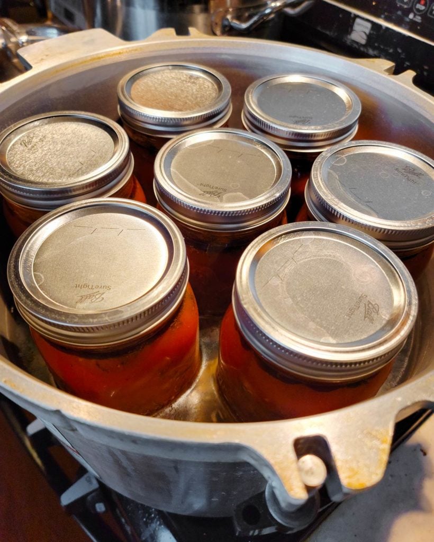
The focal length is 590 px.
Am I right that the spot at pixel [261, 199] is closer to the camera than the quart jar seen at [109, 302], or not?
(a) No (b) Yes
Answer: a
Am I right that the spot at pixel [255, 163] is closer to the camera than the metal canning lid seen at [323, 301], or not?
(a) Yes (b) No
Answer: b
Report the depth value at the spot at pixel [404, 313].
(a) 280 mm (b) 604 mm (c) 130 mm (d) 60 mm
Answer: a
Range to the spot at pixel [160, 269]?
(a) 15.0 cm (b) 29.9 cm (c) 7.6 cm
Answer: b
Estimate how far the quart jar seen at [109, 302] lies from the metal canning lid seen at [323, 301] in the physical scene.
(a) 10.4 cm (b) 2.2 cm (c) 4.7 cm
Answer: a
